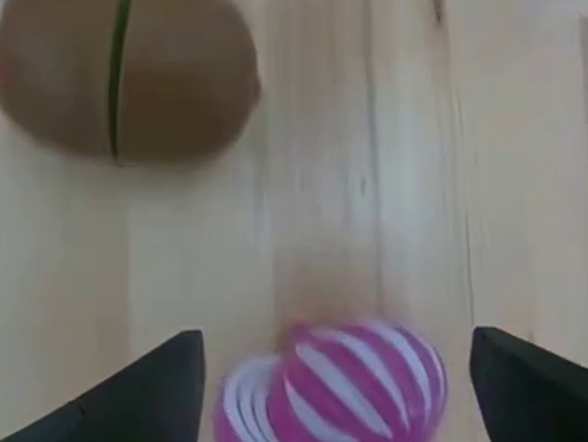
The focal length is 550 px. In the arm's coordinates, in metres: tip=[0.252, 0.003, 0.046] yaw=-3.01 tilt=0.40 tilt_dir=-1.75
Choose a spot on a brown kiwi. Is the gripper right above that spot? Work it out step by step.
Brown kiwi: pixel (121, 64)
Going straight down, the gripper lands at: (294, 318)
Offset right in the picture ≈ -0.046 m
Offset up in the picture ≈ 0.063 m
Picture right, in the arm's axes = (cos(yaw), sin(yaw)) = (cos(-3.01), sin(-3.01)) = (-0.991, -0.131)
Picture up, in the arm's axes = (-sin(yaw), cos(yaw)) = (0.131, -0.991)
Move = offset right × picture right + offset up × picture up = -0.046 × (-0.991, -0.131) + 0.063 × (0.131, -0.991) = (0.054, -0.056) m
Target = tip + move = (0.252, 0.003) + (0.054, -0.056) = (0.306, -0.053) m
Length of the move = √(0.054² + (-0.056)²) = 0.078 m
Lined up (within 0.02 m)? 0.078 ≥ 0.02, so no
